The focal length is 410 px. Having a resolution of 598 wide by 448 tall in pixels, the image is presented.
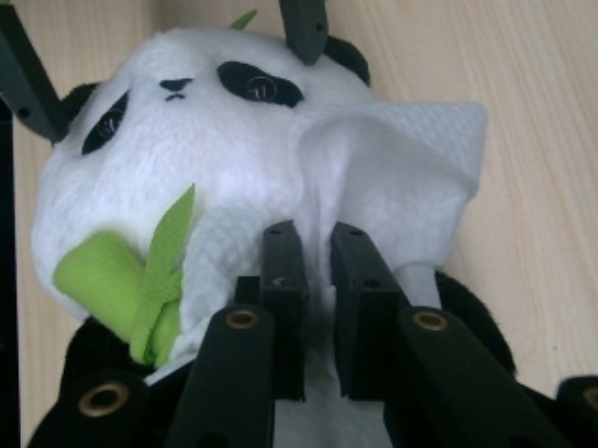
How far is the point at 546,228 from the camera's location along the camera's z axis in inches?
8.42

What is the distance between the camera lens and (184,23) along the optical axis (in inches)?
9.48

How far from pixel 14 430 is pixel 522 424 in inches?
13.93

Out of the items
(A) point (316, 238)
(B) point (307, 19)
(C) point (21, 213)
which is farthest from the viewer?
(C) point (21, 213)

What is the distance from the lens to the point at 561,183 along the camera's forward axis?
22.0 centimetres

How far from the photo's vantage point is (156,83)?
0.123 m

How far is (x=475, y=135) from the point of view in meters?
0.122

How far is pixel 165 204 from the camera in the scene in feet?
0.361

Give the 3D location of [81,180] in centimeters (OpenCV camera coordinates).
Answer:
(-6.5, -1.3, 11.7)

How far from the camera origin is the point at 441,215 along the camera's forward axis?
0.129 meters

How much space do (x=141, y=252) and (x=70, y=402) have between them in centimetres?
6.2

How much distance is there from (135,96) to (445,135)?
93 mm

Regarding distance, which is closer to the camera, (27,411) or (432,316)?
(432,316)

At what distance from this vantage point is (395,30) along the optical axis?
0.241m

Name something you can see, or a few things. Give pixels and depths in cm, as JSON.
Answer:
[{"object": "green felt leaf", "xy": [118, 280], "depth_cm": 8.8}, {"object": "white wipe", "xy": [397, 159], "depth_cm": 11.3}]

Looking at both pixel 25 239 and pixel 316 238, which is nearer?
pixel 316 238

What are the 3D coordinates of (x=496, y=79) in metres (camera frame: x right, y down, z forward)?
(0.109, -0.081, 0.234)

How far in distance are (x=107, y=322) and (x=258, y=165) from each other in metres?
0.053
